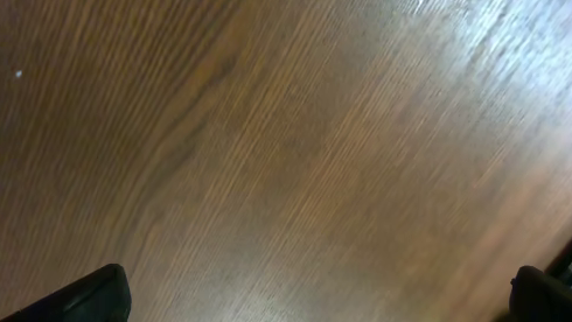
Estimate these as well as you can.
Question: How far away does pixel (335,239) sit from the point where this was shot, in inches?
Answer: Approximately 10.0 inches

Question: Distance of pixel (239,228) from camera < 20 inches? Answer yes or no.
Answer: Yes

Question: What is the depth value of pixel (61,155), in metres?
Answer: Approximately 0.197 metres

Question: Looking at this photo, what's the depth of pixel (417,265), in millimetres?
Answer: Approximately 280 millimetres

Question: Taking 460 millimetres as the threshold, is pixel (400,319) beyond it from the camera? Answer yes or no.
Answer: No

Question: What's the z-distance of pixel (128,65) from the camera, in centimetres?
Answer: Approximately 18.3 centimetres

